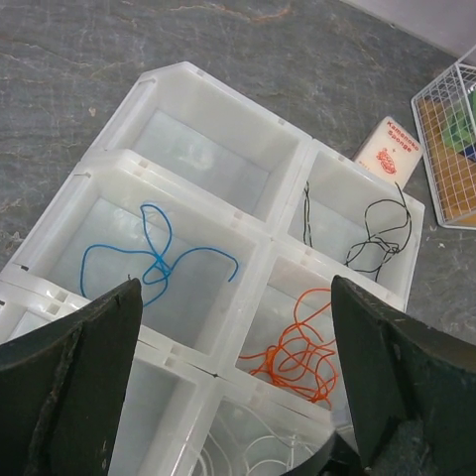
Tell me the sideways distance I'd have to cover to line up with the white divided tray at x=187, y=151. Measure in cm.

5.3 cm to the left

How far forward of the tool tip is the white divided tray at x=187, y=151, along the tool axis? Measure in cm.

about 25.8 cm

